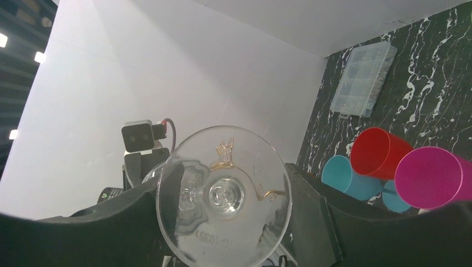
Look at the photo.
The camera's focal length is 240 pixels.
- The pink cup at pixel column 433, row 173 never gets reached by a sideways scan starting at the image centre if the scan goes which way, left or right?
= left
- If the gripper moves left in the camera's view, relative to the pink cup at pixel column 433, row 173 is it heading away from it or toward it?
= away from it
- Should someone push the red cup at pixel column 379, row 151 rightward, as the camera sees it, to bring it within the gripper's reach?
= no
